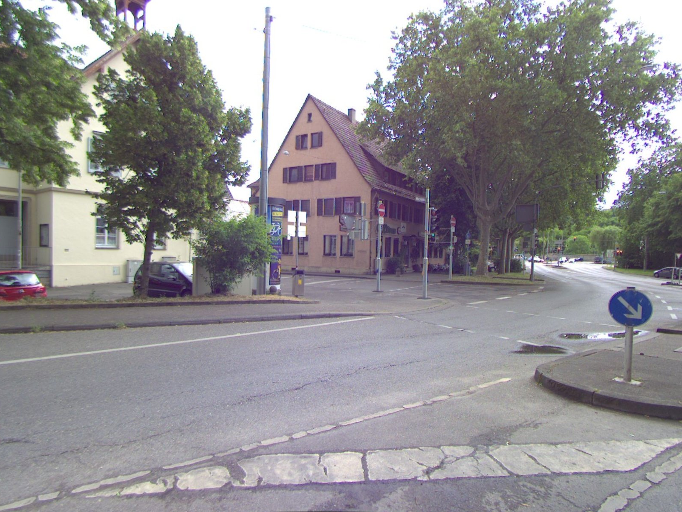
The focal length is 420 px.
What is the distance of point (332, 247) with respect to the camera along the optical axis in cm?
3447

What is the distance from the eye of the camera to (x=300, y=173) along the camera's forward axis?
3571cm

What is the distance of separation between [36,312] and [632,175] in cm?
8915

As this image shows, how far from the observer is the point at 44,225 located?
65.6ft

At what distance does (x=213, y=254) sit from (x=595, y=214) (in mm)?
53457

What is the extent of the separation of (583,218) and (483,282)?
117 feet

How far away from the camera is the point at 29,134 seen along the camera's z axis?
1216 cm

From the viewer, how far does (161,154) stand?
37.6 feet

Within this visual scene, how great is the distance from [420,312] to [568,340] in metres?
3.85

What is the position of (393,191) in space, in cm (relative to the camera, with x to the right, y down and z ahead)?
(435, -517, 3524)

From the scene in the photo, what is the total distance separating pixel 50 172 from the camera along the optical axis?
13.3m

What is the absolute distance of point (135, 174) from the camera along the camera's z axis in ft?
38.8

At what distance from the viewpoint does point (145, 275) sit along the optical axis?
11577mm

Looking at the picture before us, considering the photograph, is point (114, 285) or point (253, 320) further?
point (114, 285)

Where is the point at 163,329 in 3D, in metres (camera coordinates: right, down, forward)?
(-3.36, 1.33, 7.80)

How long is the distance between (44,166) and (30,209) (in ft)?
34.4

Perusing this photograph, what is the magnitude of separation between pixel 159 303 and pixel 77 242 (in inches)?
549

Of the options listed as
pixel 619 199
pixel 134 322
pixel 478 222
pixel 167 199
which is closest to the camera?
pixel 134 322

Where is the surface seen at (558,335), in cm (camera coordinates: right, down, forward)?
(445, 157, 879)

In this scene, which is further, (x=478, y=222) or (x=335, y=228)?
(x=335, y=228)

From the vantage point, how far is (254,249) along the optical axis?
1224cm

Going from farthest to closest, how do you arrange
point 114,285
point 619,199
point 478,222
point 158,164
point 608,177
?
point 619,199
point 608,177
point 478,222
point 114,285
point 158,164

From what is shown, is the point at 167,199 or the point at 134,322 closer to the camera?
the point at 134,322
